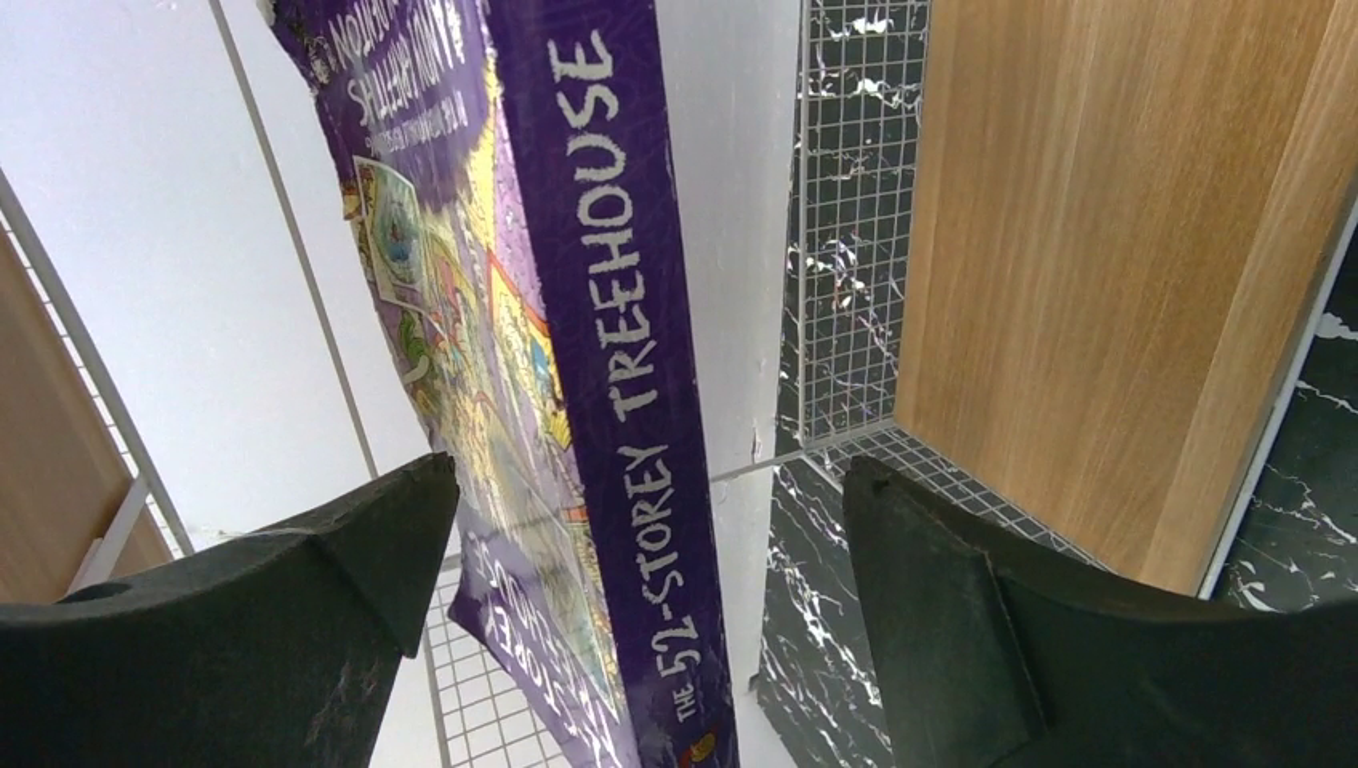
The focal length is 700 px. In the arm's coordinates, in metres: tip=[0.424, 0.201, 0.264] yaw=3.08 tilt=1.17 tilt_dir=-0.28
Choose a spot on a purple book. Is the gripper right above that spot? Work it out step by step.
Purple book: at (492, 100)
Where the gripper would land: (1316, 263)
Error right in the image ≈ 0.018 m (measured in the arm's xy plane; from this camera angle, the point appears left of the landing spot)
Error up in the image ≈ 0.084 m
Image right, in the arm's axes = (cos(yaw), sin(yaw)) = (cos(3.08), sin(3.08)) = (-0.998, 0.062)
Image up, in the arm's axes = (-sin(yaw), cos(yaw)) = (-0.062, -0.998)
Move = error right · image right + error up · image up = 0.018 · (-0.998, 0.062) + 0.084 · (-0.062, -0.998) = (-0.023, -0.083) m
Goal = tip + move = (0.424, 0.201) + (-0.023, -0.083) = (0.401, 0.118) m
Distance to move = √((-0.023)² + (-0.083)²) = 0.086 m
Lined up (within 0.02 m)? 0.086 ≥ 0.02, so no
